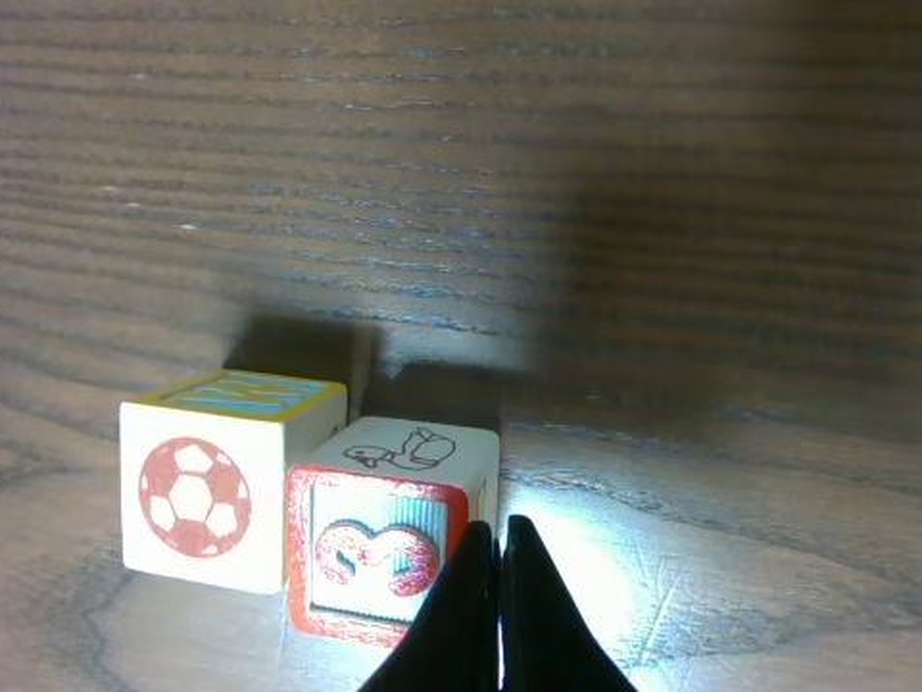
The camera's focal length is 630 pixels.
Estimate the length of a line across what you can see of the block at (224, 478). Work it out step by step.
Physical size: about 4.0 cm
Edges: (211, 583), (238, 371)
Size in pixels = sqrt((238 - 211)^2 + (583 - 371)^2) = 214 px
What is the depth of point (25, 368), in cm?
14.2
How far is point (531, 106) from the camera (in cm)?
11.4
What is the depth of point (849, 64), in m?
0.10
